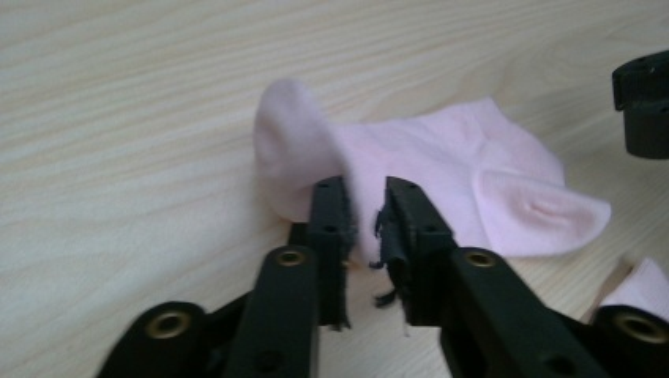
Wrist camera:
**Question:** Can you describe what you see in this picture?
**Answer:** Your black gripper is over a pale pink sock lying on a light wood-grain surface, with part of another pale pink item at the right edge.

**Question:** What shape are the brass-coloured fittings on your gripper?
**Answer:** Round, like small rings

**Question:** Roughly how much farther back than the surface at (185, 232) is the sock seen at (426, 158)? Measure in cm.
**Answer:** 3.4 cm

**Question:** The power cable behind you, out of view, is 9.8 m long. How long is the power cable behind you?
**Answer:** The power cable behind me is 9.8 m long.

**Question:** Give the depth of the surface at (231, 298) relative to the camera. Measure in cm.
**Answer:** 12.7 cm

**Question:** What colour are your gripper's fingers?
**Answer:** My gripper's fingers are black.

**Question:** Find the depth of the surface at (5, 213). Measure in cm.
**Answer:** 12.2 cm

